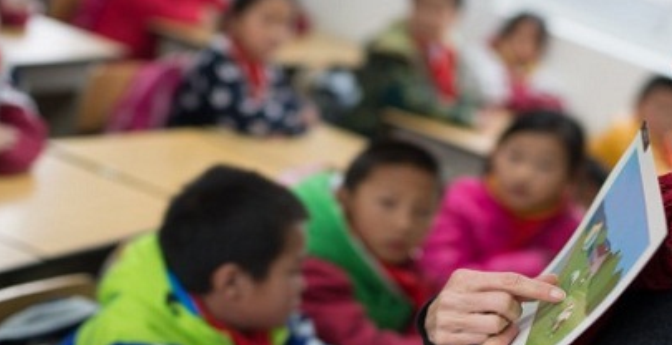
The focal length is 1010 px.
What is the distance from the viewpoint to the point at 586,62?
5.71m

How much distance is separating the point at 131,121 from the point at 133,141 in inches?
16.0

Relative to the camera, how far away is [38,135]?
108 inches

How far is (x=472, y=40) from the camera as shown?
6.00 metres

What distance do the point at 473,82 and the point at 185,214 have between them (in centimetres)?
350

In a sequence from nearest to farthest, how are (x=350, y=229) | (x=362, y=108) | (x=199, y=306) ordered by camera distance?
1. (x=199, y=306)
2. (x=350, y=229)
3. (x=362, y=108)

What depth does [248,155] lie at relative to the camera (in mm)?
3389

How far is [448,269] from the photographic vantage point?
2.66m

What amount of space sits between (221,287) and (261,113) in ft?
6.58

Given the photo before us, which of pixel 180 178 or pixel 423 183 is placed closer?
pixel 423 183

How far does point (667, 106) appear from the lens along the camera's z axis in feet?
14.1

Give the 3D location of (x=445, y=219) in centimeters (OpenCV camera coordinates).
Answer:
(31, 13, 281)

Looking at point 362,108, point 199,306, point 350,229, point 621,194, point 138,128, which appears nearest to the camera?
point 621,194

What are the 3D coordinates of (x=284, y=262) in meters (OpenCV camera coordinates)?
(-0.09, 0.15, 1.69)

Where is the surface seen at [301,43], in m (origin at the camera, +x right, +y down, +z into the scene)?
(-0.20, -0.74, 5.82)

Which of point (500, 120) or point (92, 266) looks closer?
point (92, 266)

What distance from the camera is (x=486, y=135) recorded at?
4.62 m

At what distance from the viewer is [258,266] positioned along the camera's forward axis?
1.65 meters

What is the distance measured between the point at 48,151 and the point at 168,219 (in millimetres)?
1274

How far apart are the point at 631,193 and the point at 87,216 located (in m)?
1.76

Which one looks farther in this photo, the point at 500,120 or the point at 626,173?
the point at 500,120

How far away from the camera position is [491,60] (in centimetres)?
543

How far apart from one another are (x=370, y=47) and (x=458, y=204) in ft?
6.49
